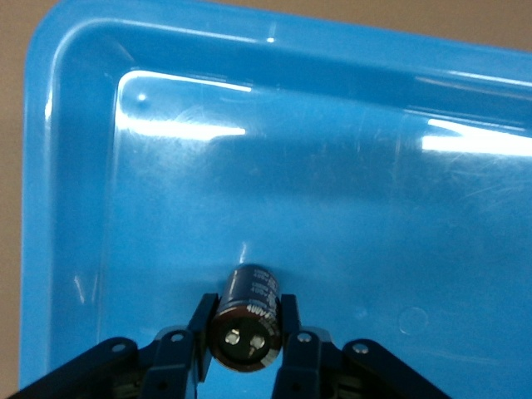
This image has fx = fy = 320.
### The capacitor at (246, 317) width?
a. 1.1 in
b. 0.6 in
a

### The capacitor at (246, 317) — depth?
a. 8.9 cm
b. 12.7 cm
b

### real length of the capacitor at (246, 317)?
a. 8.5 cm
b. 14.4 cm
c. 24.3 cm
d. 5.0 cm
d

